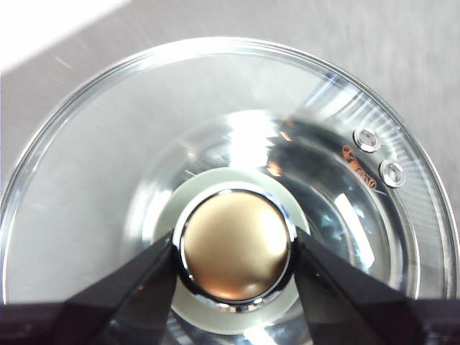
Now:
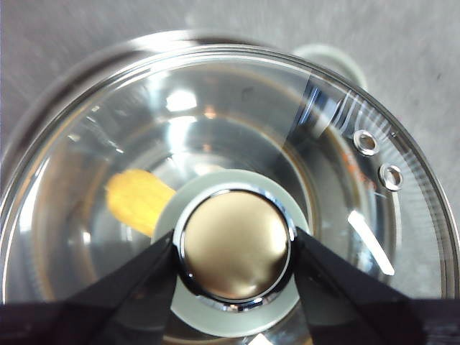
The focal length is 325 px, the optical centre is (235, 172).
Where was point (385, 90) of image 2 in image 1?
[429, 153]
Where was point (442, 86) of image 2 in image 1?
out of view
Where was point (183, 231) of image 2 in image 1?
moved
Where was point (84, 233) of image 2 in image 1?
hidden
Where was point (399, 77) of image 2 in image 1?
[442, 142]
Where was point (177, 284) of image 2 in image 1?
moved
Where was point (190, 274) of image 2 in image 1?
moved
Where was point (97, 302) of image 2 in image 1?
on the gripper
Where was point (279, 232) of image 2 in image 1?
moved
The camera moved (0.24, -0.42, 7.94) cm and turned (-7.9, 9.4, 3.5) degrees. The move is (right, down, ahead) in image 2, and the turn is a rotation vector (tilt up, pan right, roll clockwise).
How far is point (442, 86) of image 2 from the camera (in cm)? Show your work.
In image 1: out of view, so can't triangulate
Depth by eye ≈ 41.5 cm
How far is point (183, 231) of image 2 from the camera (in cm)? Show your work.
In image 1: it moved, so can't triangulate
Depth by eye ≈ 11.1 cm
